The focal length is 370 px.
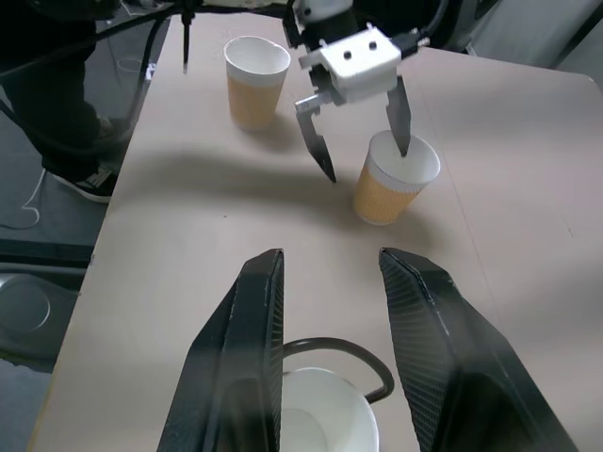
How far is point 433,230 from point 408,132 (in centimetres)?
12.7

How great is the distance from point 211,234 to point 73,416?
0.591ft

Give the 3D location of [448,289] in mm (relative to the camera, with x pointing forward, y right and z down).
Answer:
(72, 30, 12)

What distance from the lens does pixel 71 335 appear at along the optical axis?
0.290 metres

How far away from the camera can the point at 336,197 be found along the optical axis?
417 millimetres

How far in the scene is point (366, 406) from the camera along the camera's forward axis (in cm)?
19.5

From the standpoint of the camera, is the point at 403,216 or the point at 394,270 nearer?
the point at 394,270

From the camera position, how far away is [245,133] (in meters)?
0.448

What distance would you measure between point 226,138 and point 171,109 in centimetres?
8.0

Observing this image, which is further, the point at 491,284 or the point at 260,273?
the point at 491,284

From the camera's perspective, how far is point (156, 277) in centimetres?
32.9

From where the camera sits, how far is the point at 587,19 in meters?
1.135

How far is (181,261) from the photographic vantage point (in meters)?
0.343

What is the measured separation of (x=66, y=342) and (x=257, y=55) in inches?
13.44

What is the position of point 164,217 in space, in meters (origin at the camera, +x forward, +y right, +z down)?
(0.365, -0.130, -0.009)

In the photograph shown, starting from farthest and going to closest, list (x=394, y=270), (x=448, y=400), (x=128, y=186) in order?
(x=128, y=186)
(x=394, y=270)
(x=448, y=400)

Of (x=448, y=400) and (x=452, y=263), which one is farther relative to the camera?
(x=452, y=263)

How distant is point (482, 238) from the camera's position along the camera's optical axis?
42.3 cm

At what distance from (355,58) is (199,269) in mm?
220

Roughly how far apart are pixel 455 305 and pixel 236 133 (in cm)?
41.0

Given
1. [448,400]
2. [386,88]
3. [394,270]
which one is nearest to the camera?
[448,400]

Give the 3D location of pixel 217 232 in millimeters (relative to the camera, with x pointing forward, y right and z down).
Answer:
(366, -78, 6)

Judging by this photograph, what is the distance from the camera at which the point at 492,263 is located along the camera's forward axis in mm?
406
